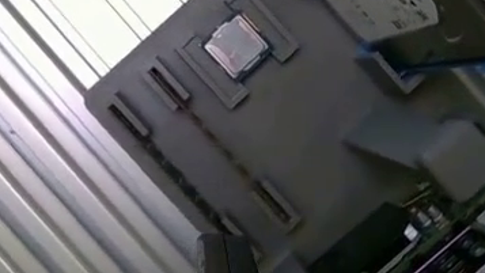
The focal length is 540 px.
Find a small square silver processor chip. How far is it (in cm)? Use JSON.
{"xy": [237, 46], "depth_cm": 35.7}
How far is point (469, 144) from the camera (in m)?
0.24
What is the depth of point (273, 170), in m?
0.37
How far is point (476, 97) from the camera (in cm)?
38.0
